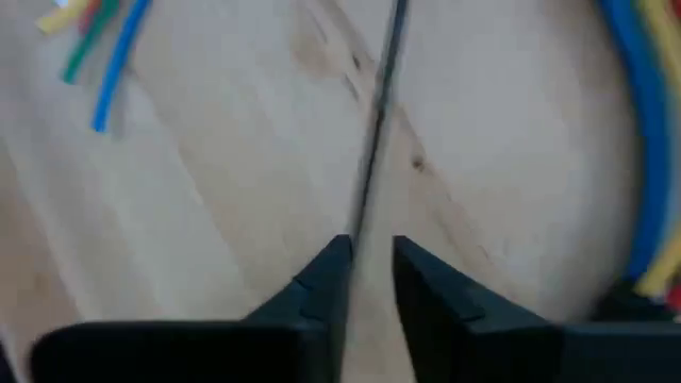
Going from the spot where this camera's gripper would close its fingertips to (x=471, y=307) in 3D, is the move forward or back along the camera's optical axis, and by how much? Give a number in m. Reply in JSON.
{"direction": "back", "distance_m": 0.047}

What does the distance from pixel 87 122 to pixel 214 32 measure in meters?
0.084

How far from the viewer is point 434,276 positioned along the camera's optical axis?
76 mm

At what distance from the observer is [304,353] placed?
35mm

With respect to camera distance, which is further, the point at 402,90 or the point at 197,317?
the point at 197,317

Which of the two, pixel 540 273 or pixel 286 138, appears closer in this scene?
pixel 540 273

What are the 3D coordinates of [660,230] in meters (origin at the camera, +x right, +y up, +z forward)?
(0.101, -0.012, 0.108)

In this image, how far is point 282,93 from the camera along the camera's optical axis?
0.149 m

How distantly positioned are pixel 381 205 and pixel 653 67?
0.100 metres

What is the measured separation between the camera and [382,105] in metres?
0.137

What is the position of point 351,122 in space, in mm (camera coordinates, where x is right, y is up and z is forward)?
(4, 29, 140)

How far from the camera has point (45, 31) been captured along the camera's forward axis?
18.8 cm

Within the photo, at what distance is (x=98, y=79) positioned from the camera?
0.177m

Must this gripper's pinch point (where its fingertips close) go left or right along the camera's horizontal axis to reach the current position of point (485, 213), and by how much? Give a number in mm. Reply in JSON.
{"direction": "right", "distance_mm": 42}

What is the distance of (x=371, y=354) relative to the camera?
0.136 meters

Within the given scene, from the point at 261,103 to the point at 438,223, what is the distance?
0.091 metres

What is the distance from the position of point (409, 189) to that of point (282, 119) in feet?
0.202

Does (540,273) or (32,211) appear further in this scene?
(32,211)

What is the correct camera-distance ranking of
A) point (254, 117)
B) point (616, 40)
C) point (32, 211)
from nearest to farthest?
point (616, 40) → point (254, 117) → point (32, 211)

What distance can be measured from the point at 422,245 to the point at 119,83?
167mm

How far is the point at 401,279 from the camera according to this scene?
0.289 ft

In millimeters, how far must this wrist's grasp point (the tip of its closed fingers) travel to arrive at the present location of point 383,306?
37

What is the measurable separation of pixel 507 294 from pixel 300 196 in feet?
0.285

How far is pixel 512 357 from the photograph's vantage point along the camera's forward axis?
4.4cm

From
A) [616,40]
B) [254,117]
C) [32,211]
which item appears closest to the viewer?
[616,40]

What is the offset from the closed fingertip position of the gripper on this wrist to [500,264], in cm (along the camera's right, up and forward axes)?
(4.7, -0.7, 1.5)

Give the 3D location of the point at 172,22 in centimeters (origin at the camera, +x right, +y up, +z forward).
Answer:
(-8.2, 8.2, 16.6)
